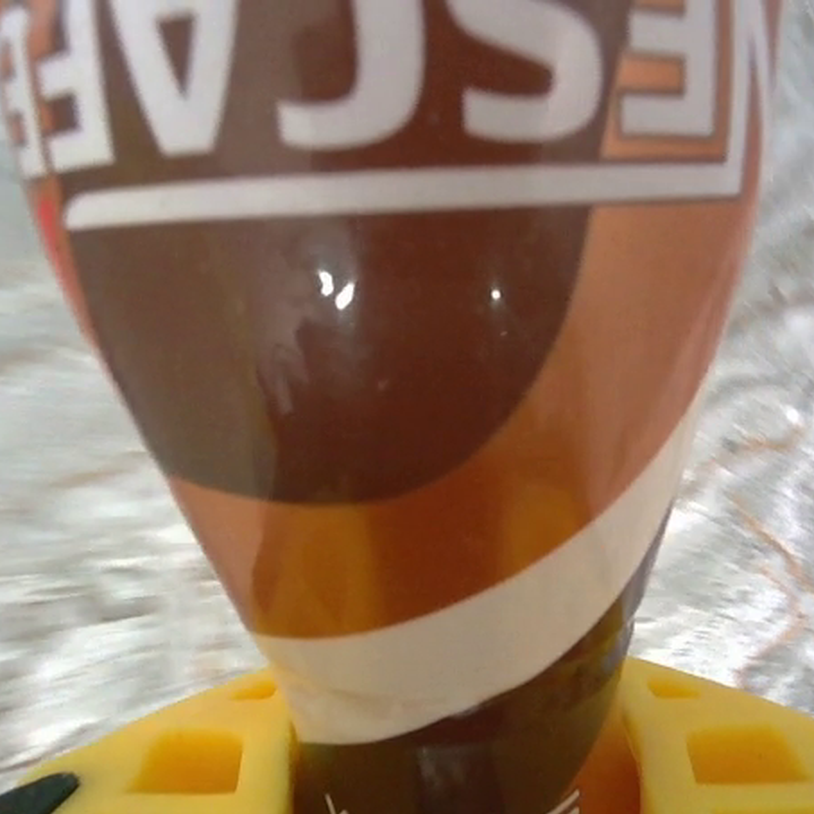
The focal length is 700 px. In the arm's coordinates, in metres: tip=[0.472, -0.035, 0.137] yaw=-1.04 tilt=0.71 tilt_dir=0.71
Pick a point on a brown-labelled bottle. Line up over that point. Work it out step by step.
Brown-labelled bottle: at (406, 343)
Where the gripper would land: (467, 696)
Offset right in the image ≈ 0.005 m (as if seen from straight overhead; perspective puts the point's pixel left of the landing spot)
Offset up in the image ≈ 0.027 m
Image right, in the arm's axes = (cos(yaw), sin(yaw)) = (cos(-1.04), sin(-1.04)) = (0.506, -0.862)
Image up, in the arm's axes = (-sin(yaw), cos(yaw)) = (0.862, 0.506)
Move = offset right × image right + offset up × image up = 0.005 × (0.506, -0.862) + 0.027 × (0.862, 0.506) = (0.026, 0.009) m
Target = tip + move = (0.472, -0.035) + (0.026, 0.009) = (0.498, -0.026) m
Length of the move = √(0.026² + 0.009²) = 0.028 m
Lined up before the move (within 0.02 m)? 0.028 ≥ 0.02, so no
